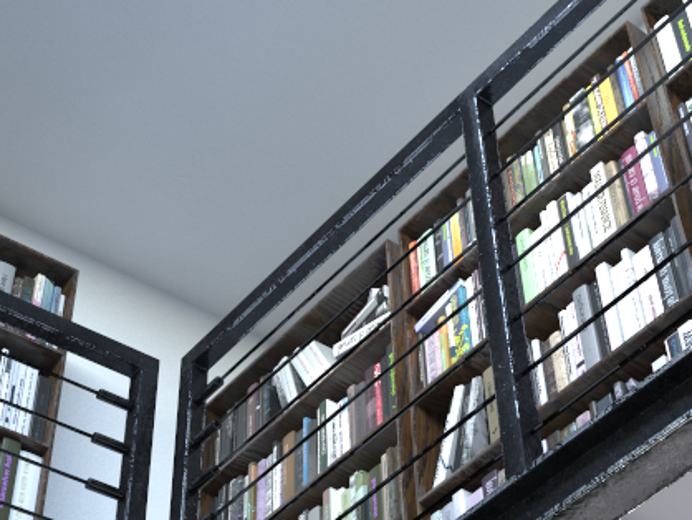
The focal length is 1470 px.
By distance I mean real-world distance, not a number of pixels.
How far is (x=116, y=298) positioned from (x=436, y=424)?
1332 millimetres

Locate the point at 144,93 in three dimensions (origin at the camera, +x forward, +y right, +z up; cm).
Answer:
(401, -54, 45)

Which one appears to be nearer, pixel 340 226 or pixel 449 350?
pixel 340 226

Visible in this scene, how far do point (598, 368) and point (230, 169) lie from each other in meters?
1.59

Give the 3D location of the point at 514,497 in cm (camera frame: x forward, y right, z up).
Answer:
(192, 22, -31)

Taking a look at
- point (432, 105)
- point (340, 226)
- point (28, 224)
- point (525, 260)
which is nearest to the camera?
point (340, 226)

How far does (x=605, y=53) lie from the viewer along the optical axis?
136 inches

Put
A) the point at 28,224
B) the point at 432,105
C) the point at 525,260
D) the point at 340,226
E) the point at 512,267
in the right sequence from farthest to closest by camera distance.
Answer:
1. the point at 28,224
2. the point at 432,105
3. the point at 525,260
4. the point at 340,226
5. the point at 512,267

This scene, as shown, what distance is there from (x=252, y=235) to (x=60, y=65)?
0.80m

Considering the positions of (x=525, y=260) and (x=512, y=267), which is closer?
(x=512, y=267)

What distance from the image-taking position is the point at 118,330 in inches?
171

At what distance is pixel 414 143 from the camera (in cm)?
257

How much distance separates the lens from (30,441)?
11.5 ft

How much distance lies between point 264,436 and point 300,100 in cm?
92

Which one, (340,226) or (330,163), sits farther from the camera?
(330,163)

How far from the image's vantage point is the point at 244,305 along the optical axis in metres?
2.86

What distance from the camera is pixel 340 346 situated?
3864mm

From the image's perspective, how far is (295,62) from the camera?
155 inches

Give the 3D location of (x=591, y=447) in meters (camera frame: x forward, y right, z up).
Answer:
(1.85, 0.31, -0.24)

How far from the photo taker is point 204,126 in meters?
4.09

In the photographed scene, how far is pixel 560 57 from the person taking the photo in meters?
3.94

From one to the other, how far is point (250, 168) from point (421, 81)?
1.86ft

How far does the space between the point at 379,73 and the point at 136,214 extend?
2.83 ft
